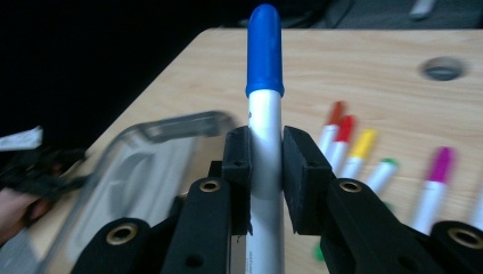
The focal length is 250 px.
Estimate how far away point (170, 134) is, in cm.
28.3
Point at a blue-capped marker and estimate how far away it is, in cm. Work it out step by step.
Location: (263, 86)
Edge pixels: (252, 139), (280, 139)
Apparent size = 280 - 252 = 28 px
True size ≈ 1.1 cm
Distance = focal length × true size / apparent size = 250 × 1.1 / 28 = 9.8 cm
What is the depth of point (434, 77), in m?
0.328
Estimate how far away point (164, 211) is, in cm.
35.3
